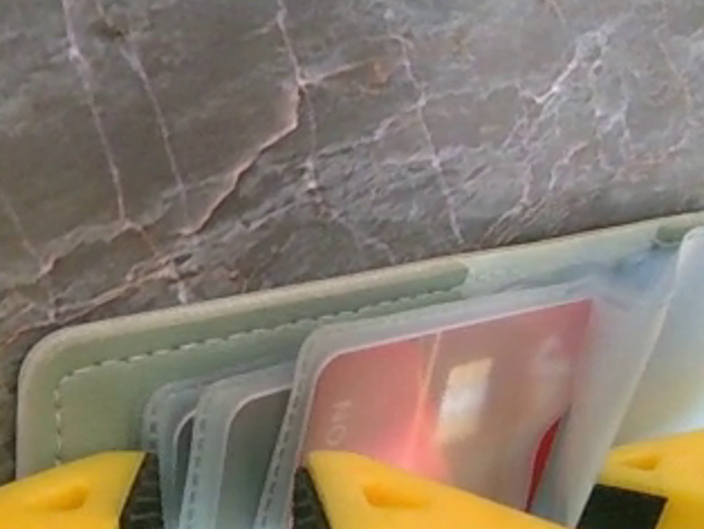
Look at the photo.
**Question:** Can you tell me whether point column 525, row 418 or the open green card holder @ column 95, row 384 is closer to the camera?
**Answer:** The open green card holder @ column 95, row 384 is nearer.

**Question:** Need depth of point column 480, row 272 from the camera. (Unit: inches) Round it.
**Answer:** Somewhere near 5 inches.

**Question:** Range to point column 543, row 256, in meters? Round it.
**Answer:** 0.13 meters, roughly.

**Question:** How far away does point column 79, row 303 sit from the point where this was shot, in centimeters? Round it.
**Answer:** Roughly 8 centimeters from the viewpoint.

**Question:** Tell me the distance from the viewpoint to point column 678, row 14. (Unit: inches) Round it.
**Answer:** It's roughly 5 inches from the lens.

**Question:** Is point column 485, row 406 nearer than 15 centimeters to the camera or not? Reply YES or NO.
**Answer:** YES

